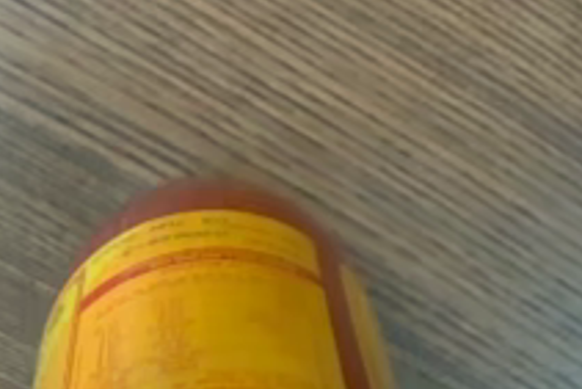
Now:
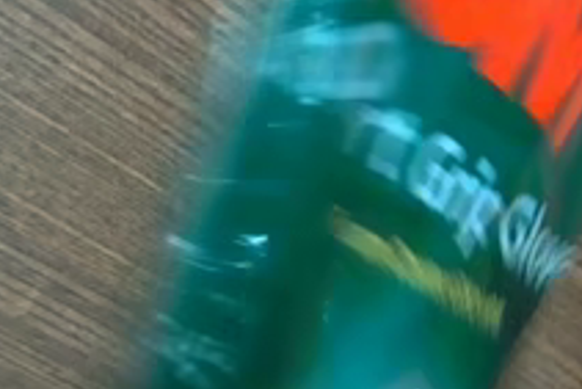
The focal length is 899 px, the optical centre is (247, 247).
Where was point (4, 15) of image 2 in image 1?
out of view
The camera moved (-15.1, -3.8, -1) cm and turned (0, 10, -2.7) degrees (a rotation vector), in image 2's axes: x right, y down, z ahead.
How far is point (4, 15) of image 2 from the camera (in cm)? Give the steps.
Same point in image 1: out of view, so can't triangulate
Depth ≈ 15.7 cm
